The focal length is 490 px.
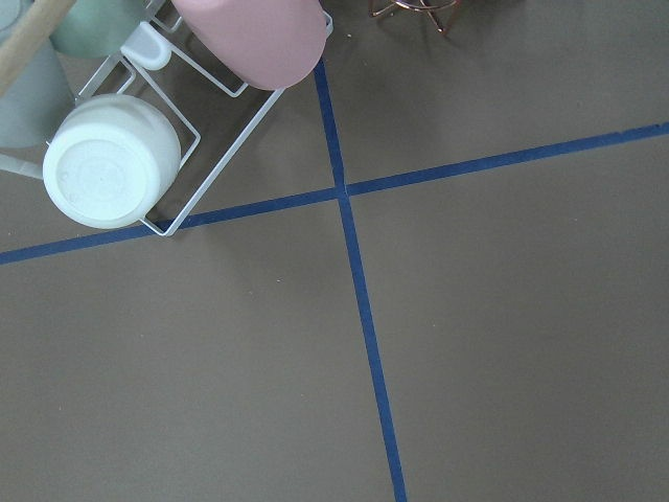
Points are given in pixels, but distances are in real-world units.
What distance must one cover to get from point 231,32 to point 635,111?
1.072ft

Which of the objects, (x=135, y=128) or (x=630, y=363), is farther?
(x=630, y=363)

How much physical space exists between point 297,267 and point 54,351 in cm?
22.2

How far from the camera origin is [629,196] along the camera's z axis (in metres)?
0.40

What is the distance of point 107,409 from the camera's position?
1.370 feet

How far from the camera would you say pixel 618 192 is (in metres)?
0.40

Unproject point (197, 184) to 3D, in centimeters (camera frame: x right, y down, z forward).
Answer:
(-11.6, -5.8, 41.0)

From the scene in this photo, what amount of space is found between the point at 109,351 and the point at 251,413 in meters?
0.13

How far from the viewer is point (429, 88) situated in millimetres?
401

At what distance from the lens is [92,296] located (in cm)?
41.6

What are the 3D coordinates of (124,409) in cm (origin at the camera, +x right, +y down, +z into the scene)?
(-18.0, 13.4, 41.7)

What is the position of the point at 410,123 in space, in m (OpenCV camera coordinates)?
(0.062, -0.108, 0.403)

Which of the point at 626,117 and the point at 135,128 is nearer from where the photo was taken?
the point at 135,128

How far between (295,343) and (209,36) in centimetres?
24.3

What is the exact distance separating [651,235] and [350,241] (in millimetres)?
247

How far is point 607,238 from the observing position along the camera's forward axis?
1.308 ft

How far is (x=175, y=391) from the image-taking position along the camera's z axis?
16.34 inches

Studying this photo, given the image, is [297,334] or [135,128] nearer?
[135,128]

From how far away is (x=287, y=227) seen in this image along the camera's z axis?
16.09 inches

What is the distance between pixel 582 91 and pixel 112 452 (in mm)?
498

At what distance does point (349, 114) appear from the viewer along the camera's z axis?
404 millimetres
